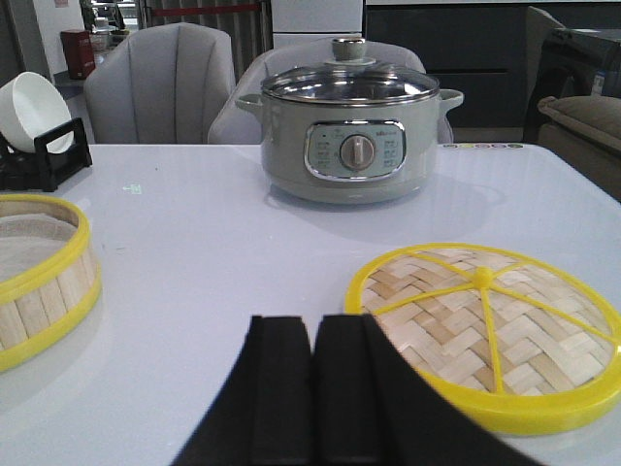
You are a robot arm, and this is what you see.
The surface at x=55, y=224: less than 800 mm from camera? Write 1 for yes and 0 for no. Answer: 1
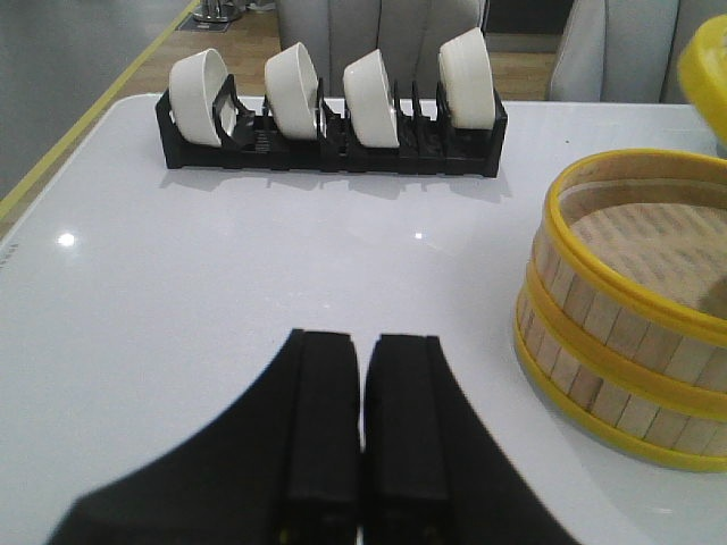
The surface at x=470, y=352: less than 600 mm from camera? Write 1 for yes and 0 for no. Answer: 1
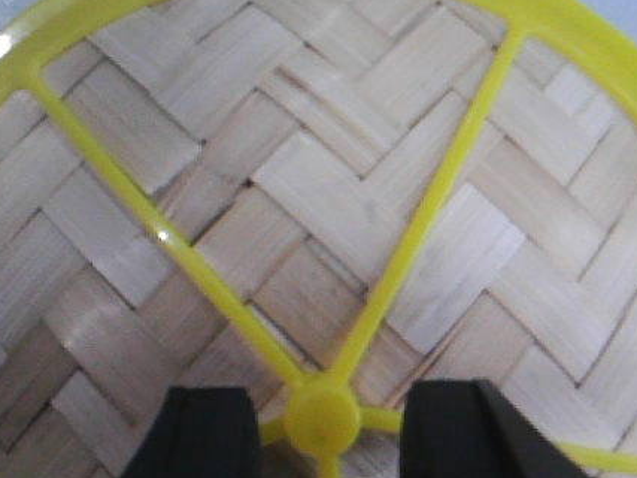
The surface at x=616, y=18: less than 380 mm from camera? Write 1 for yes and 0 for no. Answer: 1
